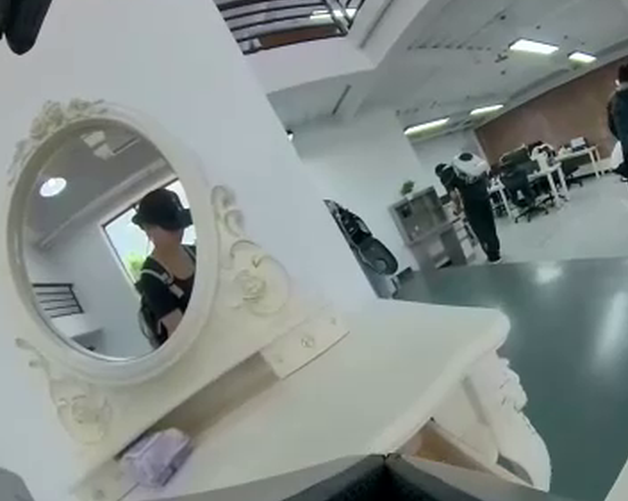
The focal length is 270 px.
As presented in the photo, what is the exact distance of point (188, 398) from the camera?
1.494ft

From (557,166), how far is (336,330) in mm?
5165

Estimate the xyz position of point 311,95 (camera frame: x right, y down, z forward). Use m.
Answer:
(-0.083, -1.595, 2.771)

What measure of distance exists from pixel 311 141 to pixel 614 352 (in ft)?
12.44

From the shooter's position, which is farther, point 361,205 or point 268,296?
point 361,205

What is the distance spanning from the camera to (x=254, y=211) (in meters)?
0.63

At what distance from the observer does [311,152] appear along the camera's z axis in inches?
144.64

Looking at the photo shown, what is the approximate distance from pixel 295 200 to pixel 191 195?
230 mm

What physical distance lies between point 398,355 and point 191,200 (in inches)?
20.17

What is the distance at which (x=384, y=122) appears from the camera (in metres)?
3.96

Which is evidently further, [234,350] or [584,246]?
[584,246]

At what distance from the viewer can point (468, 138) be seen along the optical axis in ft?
15.69

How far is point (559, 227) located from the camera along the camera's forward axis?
8.691 ft

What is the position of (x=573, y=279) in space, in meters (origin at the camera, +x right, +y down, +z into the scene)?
(1.780, 0.096, 1.337)

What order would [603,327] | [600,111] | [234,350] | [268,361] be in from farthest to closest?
[600,111] > [603,327] > [234,350] > [268,361]

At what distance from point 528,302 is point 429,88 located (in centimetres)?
369.7

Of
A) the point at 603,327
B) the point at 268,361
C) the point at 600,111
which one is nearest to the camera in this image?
the point at 268,361

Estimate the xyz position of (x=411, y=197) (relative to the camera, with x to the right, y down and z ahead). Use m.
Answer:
(1.316, -0.791, 3.667)

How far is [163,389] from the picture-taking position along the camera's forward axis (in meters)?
0.51

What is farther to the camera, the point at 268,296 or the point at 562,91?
the point at 562,91

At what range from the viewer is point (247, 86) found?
0.70m

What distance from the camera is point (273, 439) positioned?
30.2 cm

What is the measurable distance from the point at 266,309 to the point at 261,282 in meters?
0.06
